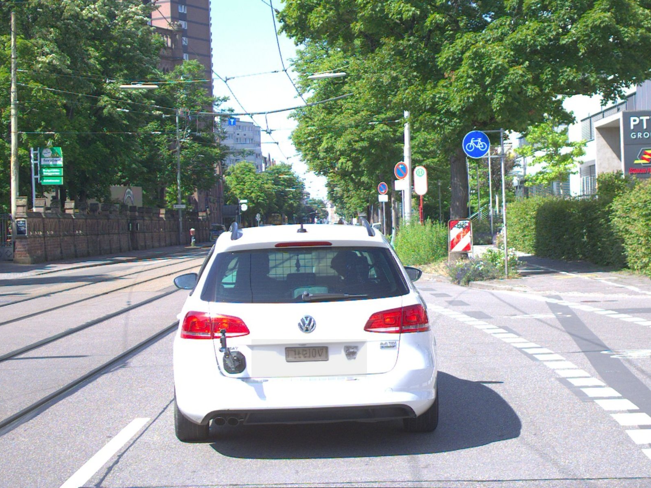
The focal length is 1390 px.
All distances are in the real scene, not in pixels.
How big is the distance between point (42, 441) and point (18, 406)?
2.02 m

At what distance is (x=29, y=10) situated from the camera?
7153cm

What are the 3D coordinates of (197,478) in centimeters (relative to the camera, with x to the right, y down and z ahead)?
(-76, 138, 830)

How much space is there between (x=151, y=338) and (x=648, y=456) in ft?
35.0

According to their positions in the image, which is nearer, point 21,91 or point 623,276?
point 623,276

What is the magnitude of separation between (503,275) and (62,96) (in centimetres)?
3887

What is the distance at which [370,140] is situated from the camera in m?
69.5

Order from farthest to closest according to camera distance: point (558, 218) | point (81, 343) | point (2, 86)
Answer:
point (2, 86), point (558, 218), point (81, 343)

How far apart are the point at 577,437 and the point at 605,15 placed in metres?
22.3

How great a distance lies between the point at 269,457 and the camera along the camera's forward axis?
28.4 ft

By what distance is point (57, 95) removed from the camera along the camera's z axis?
2538 inches

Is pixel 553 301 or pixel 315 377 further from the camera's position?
pixel 553 301

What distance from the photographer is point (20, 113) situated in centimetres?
6434

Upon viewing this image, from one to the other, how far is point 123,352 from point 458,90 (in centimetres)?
1657

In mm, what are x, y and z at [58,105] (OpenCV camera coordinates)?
(-12524, -6465, 65360)

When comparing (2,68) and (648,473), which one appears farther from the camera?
(2,68)

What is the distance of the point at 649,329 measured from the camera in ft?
56.3

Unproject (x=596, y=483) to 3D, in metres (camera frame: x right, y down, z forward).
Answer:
(1.54, 1.35, 7.91)

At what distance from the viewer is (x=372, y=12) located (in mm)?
38864

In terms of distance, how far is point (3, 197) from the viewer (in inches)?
2176

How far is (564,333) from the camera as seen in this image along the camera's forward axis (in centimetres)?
1716

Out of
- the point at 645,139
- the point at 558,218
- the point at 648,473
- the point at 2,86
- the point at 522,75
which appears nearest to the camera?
the point at 648,473

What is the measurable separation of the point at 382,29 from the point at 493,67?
6.43 m
